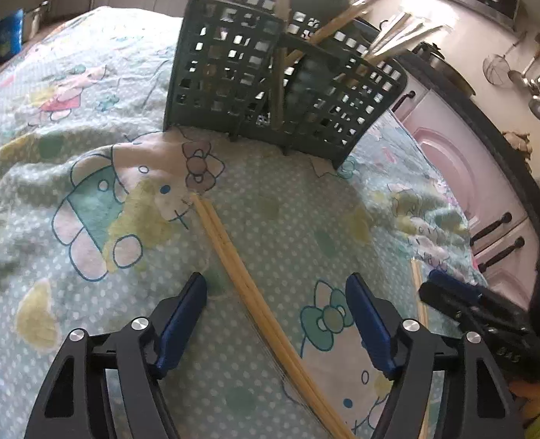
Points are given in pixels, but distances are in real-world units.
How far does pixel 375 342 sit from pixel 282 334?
0.059 m

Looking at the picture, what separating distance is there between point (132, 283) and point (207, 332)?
0.044 meters

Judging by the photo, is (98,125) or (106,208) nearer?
(106,208)

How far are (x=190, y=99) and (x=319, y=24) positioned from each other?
0.142 meters

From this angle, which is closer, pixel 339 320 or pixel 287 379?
pixel 287 379

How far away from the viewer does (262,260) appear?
137mm

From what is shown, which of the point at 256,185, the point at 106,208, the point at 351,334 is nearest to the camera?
the point at 106,208

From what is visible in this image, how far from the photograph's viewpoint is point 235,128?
0.184 m

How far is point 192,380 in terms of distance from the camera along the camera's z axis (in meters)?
0.087

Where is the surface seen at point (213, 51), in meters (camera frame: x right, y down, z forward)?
(-0.038, -0.112, 0.127)

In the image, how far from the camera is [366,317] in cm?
8.3

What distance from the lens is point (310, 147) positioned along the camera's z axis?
0.213m

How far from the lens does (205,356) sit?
9.7cm

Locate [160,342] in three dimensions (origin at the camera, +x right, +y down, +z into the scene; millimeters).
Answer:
(-38, 42, 68)

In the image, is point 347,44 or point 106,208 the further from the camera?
point 347,44

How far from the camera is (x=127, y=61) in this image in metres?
0.197

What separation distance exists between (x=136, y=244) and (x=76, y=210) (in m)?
0.045

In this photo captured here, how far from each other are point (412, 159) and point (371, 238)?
0.271m

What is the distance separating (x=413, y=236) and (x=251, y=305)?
0.197 metres

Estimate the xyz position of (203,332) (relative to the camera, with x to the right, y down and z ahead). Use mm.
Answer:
(-32, 55, 103)

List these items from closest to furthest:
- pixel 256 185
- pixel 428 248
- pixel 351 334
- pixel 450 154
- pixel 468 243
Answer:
pixel 351 334 < pixel 256 185 < pixel 428 248 < pixel 468 243 < pixel 450 154

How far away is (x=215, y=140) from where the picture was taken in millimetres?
178

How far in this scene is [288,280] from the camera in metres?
0.137
